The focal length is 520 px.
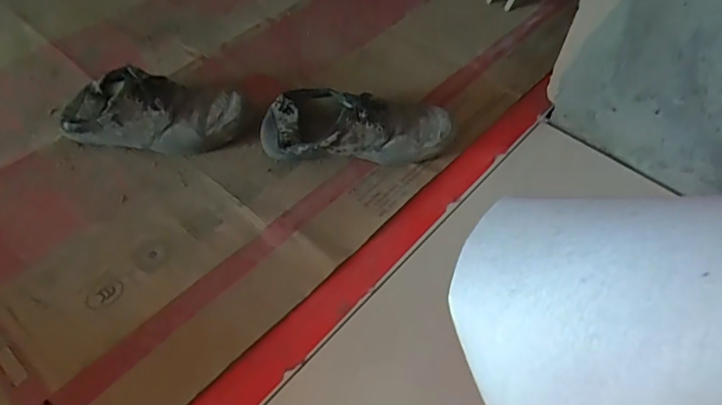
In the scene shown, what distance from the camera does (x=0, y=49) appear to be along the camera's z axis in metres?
0.808

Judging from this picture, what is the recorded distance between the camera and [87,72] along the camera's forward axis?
2.659 ft

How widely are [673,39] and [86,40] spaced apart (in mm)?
846

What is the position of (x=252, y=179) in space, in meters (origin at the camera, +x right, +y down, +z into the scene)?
(-0.146, -0.031, 0.696)

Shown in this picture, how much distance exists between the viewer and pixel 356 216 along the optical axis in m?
0.676

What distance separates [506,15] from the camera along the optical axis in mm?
1027

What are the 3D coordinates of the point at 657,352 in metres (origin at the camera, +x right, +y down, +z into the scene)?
(0.162, 0.082, 0.282)

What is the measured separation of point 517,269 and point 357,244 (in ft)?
0.994

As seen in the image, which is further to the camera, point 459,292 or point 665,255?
point 459,292

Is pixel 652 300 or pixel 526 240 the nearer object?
pixel 652 300

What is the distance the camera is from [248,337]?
0.558m

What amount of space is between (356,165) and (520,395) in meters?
0.424

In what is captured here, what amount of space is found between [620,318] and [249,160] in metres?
0.532

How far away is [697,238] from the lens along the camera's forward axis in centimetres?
28.7

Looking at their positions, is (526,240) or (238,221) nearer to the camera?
(526,240)

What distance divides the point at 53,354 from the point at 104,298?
0.075 meters

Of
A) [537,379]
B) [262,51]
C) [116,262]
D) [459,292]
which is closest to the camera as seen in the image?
[537,379]

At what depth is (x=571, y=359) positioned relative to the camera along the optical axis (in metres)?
0.324

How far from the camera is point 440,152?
72.2 centimetres

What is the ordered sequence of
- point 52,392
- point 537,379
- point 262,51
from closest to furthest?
point 537,379 → point 52,392 → point 262,51

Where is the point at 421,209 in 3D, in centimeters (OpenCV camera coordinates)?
(7.8, 0.9, 67.4)

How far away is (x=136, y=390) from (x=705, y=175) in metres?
0.722

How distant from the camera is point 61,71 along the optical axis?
0.812 m
